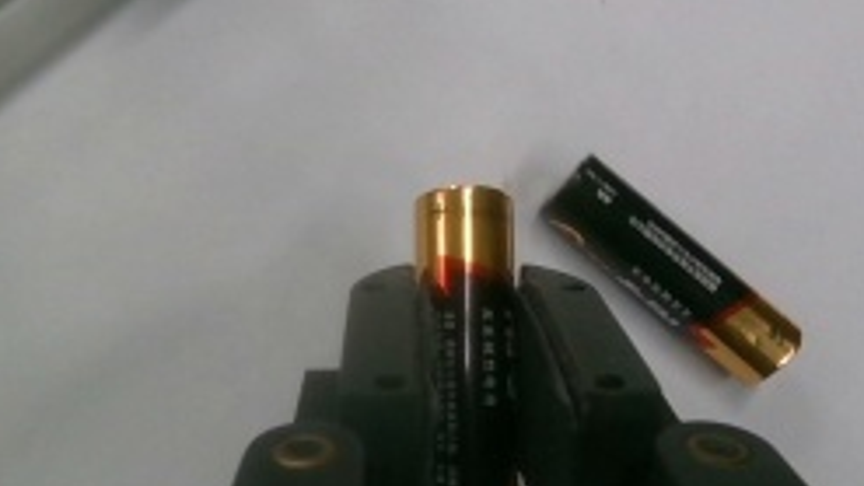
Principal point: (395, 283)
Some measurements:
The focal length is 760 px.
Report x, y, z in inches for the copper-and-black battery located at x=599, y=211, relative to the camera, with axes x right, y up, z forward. 1.4, 0.5, 5.1
